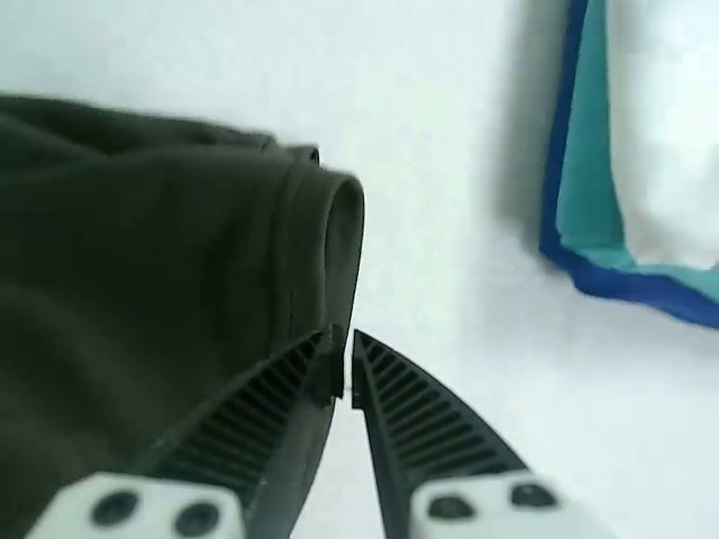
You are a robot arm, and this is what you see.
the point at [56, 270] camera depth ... 0.18 m
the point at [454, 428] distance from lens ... 0.09 m
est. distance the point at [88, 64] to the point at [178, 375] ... 0.13 m
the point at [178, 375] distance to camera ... 0.19 m
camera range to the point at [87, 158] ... 0.18 m
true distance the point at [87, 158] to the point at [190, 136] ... 0.04 m
